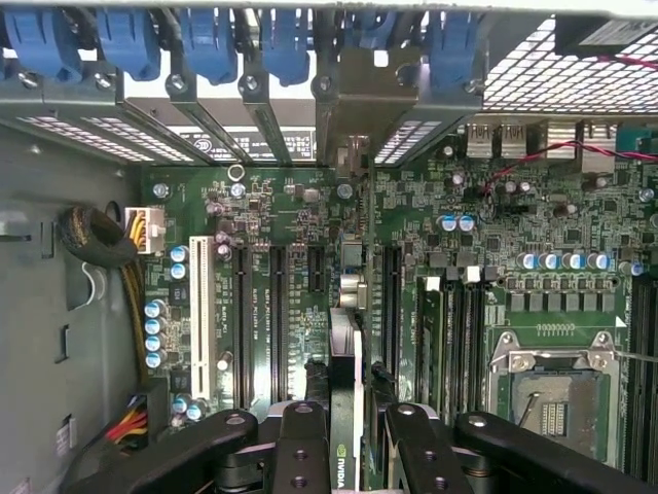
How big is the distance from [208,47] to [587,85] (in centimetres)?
13.9

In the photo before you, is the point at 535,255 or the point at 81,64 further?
the point at 535,255

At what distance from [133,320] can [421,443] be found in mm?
181

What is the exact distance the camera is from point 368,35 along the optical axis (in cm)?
10.4

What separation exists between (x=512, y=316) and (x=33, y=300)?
0.746 ft

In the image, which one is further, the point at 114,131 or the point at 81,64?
the point at 114,131

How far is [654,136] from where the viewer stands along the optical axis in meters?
0.216

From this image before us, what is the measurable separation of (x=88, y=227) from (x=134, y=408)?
0.093 meters

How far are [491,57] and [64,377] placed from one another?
20.0 centimetres

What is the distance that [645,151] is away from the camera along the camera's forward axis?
22.1cm

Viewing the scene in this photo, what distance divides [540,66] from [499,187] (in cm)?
9.2

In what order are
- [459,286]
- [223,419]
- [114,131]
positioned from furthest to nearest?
[459,286], [114,131], [223,419]

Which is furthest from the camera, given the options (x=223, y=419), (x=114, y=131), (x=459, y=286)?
(x=459, y=286)

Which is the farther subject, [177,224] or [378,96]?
[177,224]

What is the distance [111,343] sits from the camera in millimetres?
200

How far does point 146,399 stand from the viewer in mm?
202

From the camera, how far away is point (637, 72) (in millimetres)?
135

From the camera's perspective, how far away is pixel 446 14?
0.317 ft

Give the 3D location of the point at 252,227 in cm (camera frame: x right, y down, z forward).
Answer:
(-4.1, -1.3, 22.1)

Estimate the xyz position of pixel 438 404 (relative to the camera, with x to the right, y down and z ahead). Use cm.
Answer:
(6.2, 8.6, 22.6)

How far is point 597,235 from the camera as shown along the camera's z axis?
0.226 metres

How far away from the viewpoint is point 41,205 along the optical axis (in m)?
0.150

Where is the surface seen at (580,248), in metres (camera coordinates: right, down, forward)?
(0.142, -0.002, 0.226)
